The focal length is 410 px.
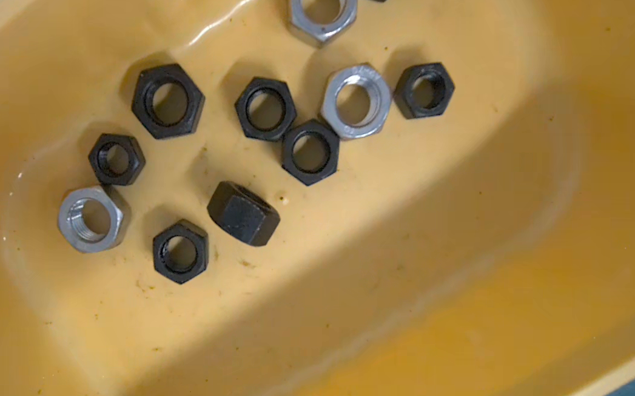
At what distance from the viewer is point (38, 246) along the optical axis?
5.92 inches

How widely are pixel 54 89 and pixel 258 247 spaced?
0.090 m

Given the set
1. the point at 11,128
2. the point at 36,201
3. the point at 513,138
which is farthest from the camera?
the point at 513,138

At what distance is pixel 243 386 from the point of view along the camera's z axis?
16.9cm

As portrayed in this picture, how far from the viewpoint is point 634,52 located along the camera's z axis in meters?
0.141

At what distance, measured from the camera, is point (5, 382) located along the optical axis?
0.416 feet

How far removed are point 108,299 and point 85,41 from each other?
0.095 metres

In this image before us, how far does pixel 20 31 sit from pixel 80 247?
0.253 ft

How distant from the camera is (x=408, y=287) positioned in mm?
174

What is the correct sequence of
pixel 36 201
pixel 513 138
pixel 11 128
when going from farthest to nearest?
pixel 513 138 → pixel 36 201 → pixel 11 128

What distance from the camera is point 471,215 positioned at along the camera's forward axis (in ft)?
0.573

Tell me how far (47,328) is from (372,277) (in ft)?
0.452

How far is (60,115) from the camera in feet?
0.464

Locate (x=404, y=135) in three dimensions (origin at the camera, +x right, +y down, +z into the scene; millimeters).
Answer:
(32, -22, 168)

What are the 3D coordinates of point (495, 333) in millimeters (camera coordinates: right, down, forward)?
(60, 45, 150)

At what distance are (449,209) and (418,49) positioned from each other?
0.193ft

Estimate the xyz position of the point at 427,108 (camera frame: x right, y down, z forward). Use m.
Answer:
(0.039, -0.031, 0.163)

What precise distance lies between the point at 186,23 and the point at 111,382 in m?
0.142

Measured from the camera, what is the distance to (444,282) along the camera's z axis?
17.5cm

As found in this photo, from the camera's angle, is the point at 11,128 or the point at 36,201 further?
the point at 36,201

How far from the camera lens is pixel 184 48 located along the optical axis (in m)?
0.151
